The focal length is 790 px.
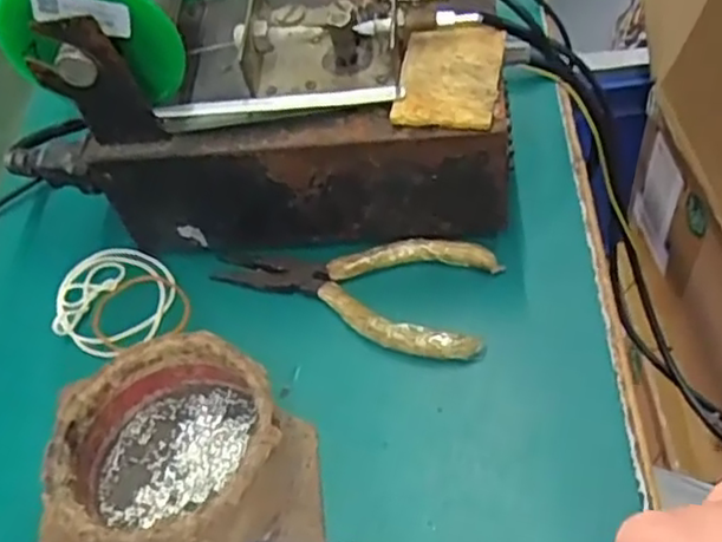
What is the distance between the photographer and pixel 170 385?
340 mm

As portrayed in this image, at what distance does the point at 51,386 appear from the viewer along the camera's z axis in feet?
1.178

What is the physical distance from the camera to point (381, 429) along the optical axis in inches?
12.76

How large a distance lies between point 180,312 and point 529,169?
18.8cm

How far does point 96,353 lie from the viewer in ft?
1.204

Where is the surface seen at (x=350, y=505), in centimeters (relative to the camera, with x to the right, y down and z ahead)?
(-0.4, 9.0, 30.2)

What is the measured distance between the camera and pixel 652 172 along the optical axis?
865 mm

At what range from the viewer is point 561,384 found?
327 millimetres

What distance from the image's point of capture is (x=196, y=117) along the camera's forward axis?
33.6 cm

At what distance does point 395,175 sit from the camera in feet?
1.120

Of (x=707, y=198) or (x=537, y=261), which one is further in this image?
(x=707, y=198)

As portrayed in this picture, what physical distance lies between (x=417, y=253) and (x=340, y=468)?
10.7 centimetres

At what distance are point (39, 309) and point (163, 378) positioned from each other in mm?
87

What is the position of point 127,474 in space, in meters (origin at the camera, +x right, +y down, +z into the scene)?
(-0.094, 0.082, 0.324)

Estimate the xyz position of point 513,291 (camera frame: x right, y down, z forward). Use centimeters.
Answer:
(6.9, 0.9, 35.6)

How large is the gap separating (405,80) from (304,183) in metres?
0.062

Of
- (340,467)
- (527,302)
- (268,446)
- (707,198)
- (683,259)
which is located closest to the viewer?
(268,446)

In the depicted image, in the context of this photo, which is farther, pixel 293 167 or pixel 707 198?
pixel 707 198

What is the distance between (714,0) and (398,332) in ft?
1.675

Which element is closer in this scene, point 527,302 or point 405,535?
point 405,535

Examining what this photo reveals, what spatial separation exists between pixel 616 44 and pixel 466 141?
0.788 metres

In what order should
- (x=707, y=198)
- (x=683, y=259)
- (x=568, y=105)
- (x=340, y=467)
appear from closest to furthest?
(x=340, y=467) → (x=568, y=105) → (x=707, y=198) → (x=683, y=259)

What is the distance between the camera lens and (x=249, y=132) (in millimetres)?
337
